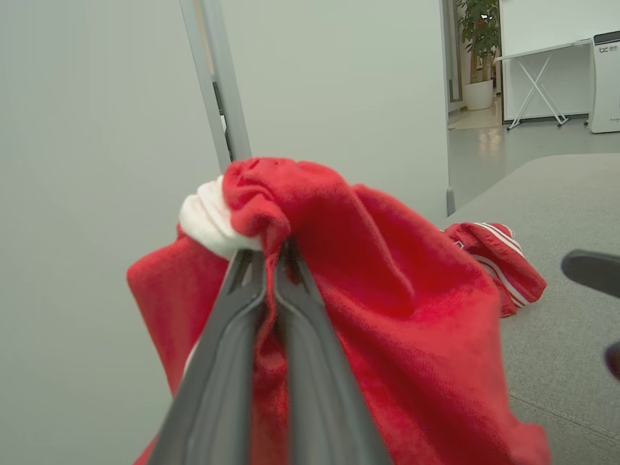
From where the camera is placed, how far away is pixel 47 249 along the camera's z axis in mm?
460

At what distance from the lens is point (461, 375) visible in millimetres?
82

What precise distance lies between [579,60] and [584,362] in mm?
3861

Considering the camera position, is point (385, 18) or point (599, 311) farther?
point (385, 18)

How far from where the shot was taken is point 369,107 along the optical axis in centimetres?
100.5

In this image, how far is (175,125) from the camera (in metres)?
0.590

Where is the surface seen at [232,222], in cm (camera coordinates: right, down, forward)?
(-1.9, -0.3, 8.4)

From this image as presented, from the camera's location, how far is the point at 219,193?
0.092 metres

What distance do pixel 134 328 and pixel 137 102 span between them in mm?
388

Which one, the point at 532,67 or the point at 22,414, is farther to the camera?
the point at 532,67

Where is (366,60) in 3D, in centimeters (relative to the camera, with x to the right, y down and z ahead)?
(15.4, -47.1, 96.9)

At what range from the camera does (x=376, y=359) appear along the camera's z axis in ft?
0.289

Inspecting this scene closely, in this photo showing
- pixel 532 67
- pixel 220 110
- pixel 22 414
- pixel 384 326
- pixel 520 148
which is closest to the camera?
pixel 384 326

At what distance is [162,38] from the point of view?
550 millimetres

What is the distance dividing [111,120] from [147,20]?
0.181 metres

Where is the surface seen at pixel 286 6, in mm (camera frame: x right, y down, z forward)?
(-50, -495, 741)

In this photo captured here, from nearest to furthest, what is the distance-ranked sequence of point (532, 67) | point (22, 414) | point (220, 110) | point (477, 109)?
point (22, 414), point (220, 110), point (532, 67), point (477, 109)

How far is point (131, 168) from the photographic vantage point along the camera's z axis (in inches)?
21.26

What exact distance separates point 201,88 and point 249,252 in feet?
2.062

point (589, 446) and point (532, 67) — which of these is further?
point (532, 67)

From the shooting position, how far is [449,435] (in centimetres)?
8.3

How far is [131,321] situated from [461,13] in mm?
5117

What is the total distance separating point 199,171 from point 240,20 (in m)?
0.314
